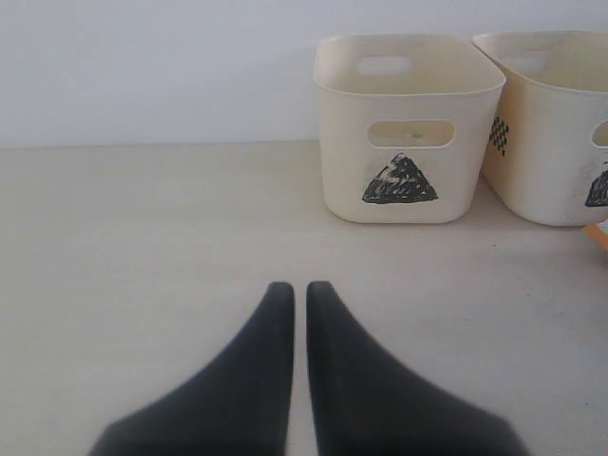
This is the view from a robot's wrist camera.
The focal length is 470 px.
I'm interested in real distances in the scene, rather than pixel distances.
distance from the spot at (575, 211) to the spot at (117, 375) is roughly 44.4cm
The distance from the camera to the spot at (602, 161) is 43.9cm.
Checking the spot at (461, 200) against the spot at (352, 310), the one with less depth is the spot at (352, 310).
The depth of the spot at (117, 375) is 33.3cm.
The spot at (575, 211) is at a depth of 47.5cm.
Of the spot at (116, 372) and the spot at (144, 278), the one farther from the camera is the spot at (144, 278).
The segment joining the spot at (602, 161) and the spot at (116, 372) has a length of 45.4cm.
